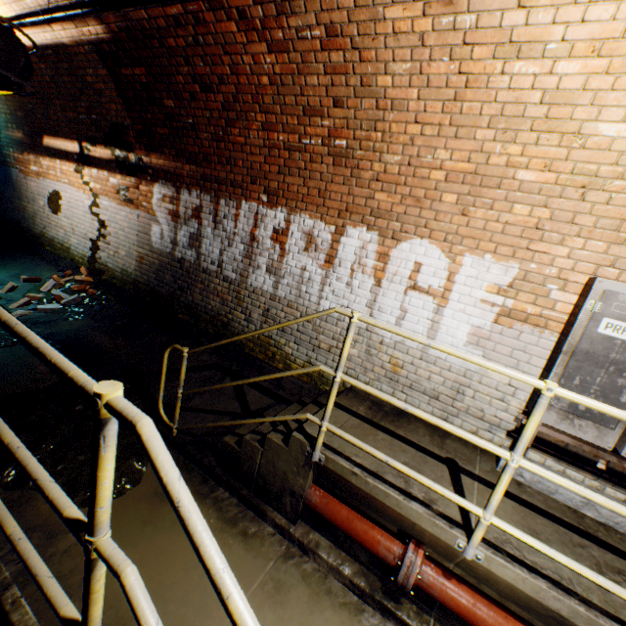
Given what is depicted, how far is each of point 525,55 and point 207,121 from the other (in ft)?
11.9

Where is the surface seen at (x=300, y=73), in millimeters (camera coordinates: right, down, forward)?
(-123, -2413, 3158)

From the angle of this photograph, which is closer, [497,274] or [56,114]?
[497,274]

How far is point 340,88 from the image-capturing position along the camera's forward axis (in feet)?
10.0

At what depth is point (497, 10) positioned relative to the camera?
2113 millimetres

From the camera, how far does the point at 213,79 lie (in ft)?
12.3

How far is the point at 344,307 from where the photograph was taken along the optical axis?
3.92 m

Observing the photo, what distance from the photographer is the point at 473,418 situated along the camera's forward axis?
3338 mm

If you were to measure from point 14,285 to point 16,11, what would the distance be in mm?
4440

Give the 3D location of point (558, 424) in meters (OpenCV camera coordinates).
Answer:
(2.13, 0.96, 2.71)

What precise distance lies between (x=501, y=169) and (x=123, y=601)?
446cm

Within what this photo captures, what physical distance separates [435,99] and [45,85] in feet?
23.5

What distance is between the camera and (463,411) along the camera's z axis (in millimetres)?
3383

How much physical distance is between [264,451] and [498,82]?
144 inches

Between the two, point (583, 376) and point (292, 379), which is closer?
point (583, 376)

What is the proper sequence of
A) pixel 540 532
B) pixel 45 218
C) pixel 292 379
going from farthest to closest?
1. pixel 45 218
2. pixel 292 379
3. pixel 540 532

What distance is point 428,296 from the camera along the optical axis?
11.1 ft

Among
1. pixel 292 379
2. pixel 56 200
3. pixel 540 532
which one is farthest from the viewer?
pixel 56 200

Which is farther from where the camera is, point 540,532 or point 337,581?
point 337,581

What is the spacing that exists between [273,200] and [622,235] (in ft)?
11.7

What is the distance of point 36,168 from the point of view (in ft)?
24.3

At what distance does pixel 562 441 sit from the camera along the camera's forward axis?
297 centimetres

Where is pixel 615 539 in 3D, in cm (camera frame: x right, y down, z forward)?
(241, 181, 250)
